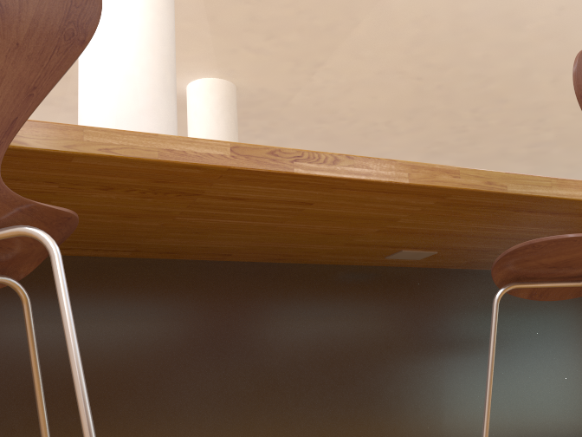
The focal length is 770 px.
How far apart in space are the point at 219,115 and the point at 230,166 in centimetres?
525

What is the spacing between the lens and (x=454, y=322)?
232cm

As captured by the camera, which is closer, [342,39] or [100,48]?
[100,48]

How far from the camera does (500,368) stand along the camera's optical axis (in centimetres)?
234

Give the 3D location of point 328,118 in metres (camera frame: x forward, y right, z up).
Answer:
(7.49, 0.37, 0.97)

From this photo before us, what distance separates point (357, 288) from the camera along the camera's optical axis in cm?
221

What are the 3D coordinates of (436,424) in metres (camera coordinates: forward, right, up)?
(2.20, 0.42, -0.60)

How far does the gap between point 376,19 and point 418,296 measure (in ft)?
13.1

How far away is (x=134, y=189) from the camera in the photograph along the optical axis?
1.42 m

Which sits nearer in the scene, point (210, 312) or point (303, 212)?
point (303, 212)

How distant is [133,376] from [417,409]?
0.82m

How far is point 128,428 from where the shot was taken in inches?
72.9

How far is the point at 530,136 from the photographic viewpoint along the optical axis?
808 cm

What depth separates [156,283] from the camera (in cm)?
197

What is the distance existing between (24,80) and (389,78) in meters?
6.09

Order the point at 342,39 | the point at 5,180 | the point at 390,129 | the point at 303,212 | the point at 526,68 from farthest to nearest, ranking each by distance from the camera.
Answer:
the point at 390,129, the point at 526,68, the point at 342,39, the point at 303,212, the point at 5,180

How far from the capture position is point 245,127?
7591 millimetres

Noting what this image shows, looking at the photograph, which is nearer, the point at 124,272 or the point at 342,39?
the point at 124,272

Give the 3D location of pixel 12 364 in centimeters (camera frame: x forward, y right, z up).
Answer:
(179, -63, -33)

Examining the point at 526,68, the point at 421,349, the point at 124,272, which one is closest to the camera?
the point at 124,272

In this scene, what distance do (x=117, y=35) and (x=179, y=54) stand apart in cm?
285

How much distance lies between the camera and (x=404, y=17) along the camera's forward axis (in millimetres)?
5862

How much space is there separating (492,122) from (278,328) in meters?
6.14
